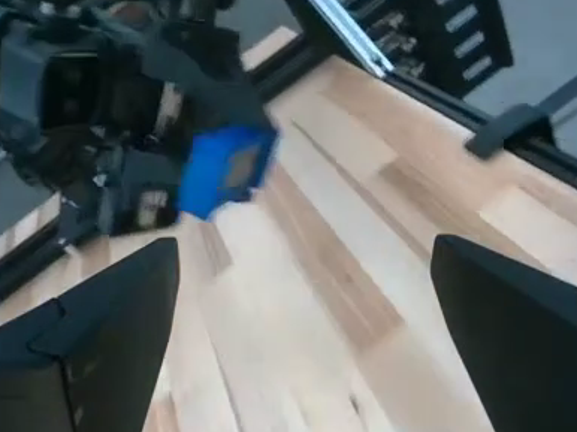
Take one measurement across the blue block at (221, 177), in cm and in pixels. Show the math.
Physical size ~ 4.6 cm
Endpoints: (207, 219), (240, 126)
Size in the image = sqrt((240 - 207)**2 + (219 - 126)**2) = 99 px
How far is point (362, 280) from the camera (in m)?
0.36
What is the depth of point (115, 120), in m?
0.28
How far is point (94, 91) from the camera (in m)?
0.27
